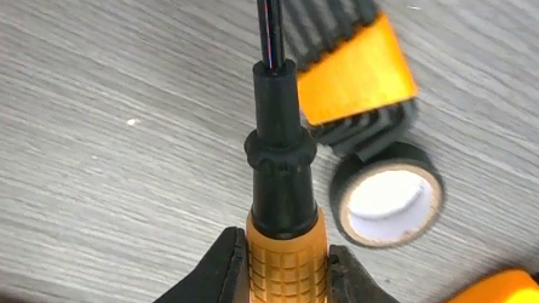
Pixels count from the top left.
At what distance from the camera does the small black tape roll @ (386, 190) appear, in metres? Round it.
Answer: 0.19 metres
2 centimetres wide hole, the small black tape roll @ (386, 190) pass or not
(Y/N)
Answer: N
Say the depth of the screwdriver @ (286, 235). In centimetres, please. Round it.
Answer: 12 centimetres
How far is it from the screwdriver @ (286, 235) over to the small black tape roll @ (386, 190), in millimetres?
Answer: 72 millimetres
